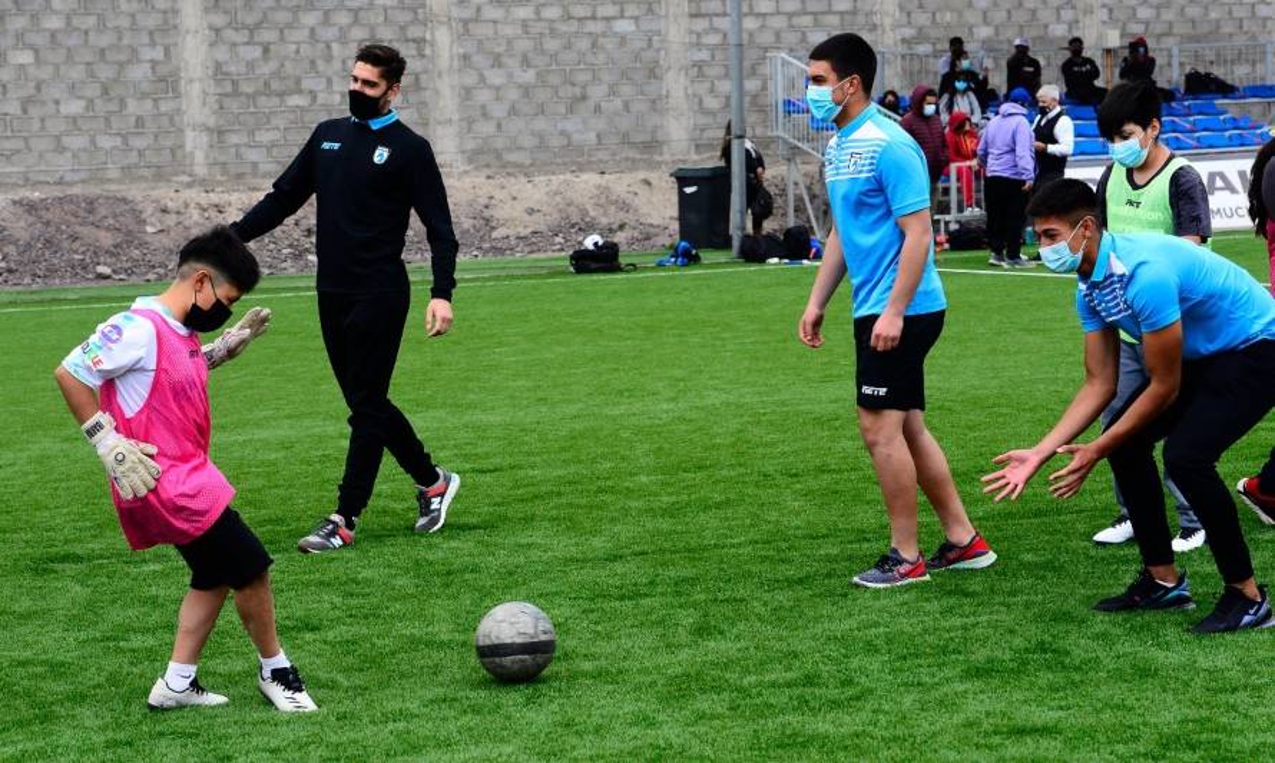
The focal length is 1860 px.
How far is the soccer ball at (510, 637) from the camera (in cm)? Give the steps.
Opposite edges: (474, 641), (557, 641)
Real size ~ 25.3 cm
Apparent size = 557 - 474 = 83 px
Distance from the camera = focal length * real size / apparent size = 1860 * 25.3 / 83 = 567.0 cm
